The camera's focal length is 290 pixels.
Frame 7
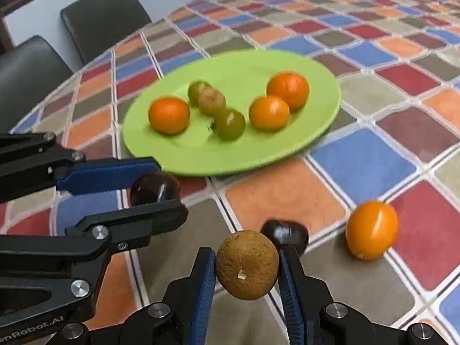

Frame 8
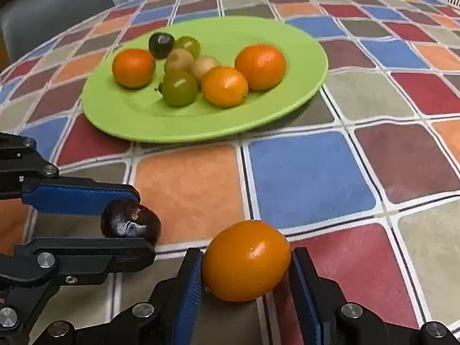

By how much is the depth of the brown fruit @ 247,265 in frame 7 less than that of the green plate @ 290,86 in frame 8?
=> 10.4 centimetres.
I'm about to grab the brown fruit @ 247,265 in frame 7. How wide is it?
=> 2.4 centimetres.
